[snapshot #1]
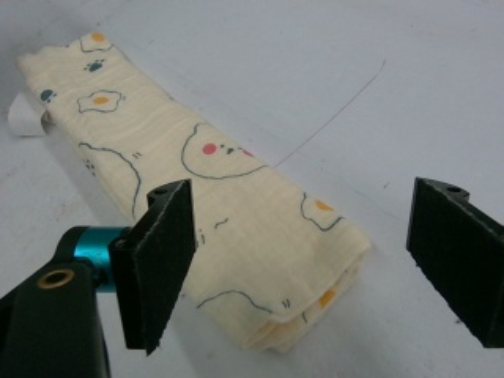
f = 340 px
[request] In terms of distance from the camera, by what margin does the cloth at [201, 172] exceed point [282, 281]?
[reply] approx. 1.8 in
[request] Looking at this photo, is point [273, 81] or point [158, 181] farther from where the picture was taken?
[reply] point [273, 81]
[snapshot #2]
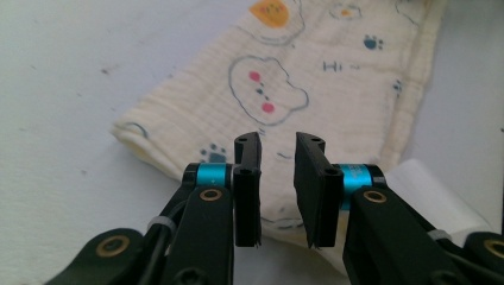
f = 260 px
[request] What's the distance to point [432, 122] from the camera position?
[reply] approx. 6.6 in
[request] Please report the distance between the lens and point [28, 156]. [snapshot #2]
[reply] approx. 5.8 in
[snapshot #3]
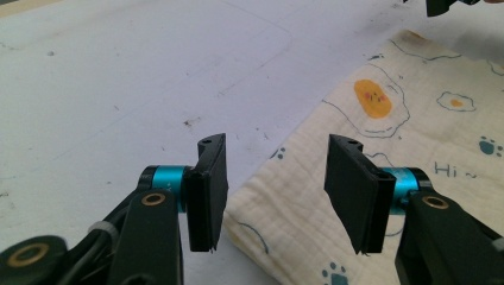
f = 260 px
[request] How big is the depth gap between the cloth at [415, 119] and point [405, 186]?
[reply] approx. 5.4 in
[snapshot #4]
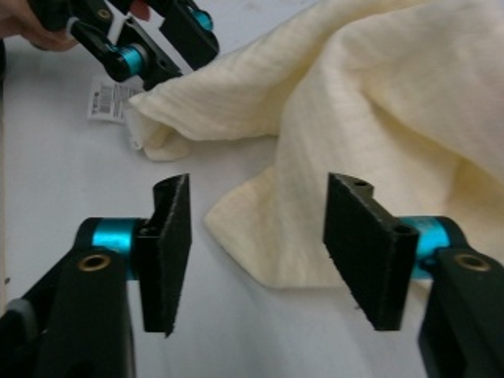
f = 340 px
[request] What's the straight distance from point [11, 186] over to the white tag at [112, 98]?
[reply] approx. 3.7 in
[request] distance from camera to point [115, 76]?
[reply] approx. 6.6 in
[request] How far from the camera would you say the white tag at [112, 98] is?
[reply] approx. 9.7 in
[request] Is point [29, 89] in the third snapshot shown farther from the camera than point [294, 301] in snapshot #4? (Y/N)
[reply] Y
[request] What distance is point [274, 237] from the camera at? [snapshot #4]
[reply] approx. 6.7 in
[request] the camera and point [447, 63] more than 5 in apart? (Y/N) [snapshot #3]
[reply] Y
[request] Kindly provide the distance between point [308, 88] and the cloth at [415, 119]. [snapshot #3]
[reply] approx. 3.6 in
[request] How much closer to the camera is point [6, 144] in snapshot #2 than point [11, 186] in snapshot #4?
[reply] 1.4 in
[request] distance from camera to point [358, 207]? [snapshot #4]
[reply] approx. 3.3 in
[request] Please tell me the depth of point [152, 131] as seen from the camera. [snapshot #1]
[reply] approx. 8.1 in
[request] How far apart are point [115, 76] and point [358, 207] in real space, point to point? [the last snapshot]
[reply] approx. 5.5 in
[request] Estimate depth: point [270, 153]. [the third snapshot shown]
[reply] approx. 7.1 in
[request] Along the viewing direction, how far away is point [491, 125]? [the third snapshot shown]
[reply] approx. 8.5 in
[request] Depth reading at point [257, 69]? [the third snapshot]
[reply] approx. 9.5 in
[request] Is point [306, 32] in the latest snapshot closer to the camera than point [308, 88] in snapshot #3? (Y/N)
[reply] Y
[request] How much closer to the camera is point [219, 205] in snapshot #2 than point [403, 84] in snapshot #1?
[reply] 5.7 in
